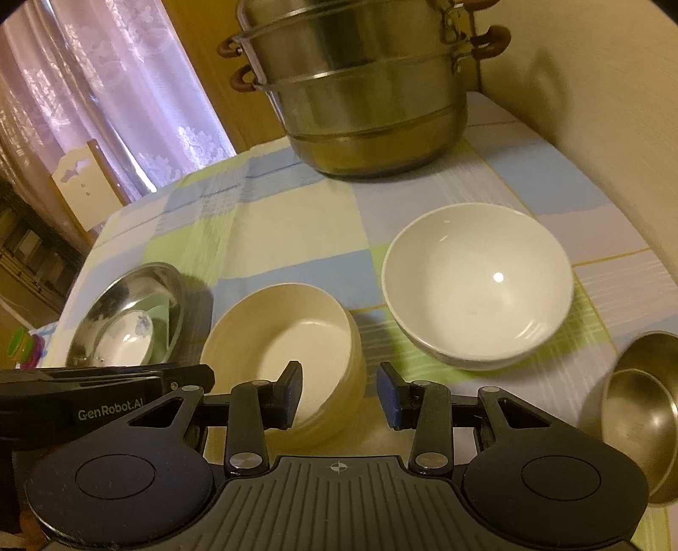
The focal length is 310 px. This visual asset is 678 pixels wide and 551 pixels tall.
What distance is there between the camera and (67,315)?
1.383 feet

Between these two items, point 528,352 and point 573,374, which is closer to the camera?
point 528,352

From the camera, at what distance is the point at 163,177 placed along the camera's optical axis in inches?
57.41

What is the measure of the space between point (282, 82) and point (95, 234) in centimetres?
160.2

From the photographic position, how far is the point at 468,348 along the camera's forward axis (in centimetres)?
20.0

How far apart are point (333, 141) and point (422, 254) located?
7.61 inches

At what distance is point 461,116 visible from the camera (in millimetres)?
340

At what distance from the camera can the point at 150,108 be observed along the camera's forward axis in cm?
114.8

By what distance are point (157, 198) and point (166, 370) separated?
55.8 cm

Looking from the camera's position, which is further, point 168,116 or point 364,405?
point 168,116

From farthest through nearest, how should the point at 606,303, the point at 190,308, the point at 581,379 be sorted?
the point at 190,308
the point at 606,303
the point at 581,379

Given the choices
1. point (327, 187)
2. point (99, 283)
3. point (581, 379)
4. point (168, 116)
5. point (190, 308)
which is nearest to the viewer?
point (581, 379)

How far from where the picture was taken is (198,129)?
4.258 ft

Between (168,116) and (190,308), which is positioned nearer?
(190,308)

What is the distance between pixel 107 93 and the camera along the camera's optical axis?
39.50 inches

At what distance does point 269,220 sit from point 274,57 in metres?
0.205

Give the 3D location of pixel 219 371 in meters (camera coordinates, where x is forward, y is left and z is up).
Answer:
(0.226, 0.089, -0.062)

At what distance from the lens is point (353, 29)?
22.6cm

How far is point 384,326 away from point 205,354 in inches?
5.63

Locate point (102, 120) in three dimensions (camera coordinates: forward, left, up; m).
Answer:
(1.086, 1.168, 0.848)

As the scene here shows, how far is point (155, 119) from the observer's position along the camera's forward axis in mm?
1201

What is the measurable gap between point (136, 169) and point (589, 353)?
1841mm

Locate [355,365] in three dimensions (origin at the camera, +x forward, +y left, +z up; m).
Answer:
(0.191, -0.012, -0.046)
